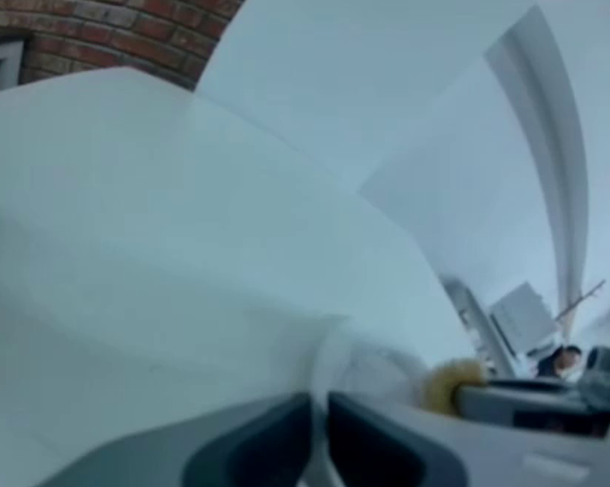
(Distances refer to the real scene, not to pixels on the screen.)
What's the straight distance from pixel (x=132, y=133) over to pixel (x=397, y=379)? Roughly 32.3 centimetres.
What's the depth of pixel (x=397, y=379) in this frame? 14.4 centimetres, roughly.
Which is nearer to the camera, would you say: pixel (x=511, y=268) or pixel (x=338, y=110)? Should be pixel (x=338, y=110).
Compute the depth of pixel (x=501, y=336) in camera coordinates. About 72.5 centimetres.
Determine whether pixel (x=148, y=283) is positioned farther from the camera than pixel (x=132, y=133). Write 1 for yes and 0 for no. 0
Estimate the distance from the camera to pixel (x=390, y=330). Estimated at 20.4 centimetres.
